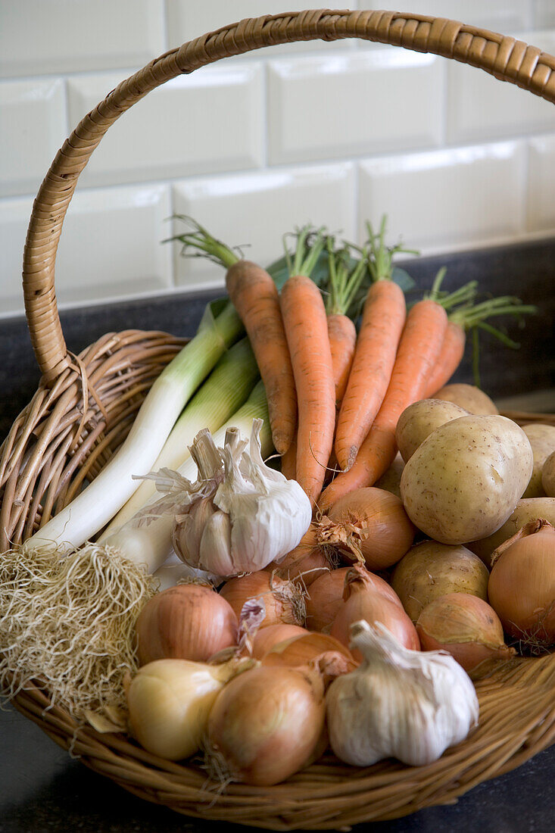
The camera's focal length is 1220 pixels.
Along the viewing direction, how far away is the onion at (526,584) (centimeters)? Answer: 52.0 cm
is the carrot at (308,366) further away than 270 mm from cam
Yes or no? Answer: yes
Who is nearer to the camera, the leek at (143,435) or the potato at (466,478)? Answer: the potato
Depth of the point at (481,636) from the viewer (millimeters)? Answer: 505 mm
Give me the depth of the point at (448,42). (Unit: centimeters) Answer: 50.2 cm
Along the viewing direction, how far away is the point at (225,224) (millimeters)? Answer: 808 mm
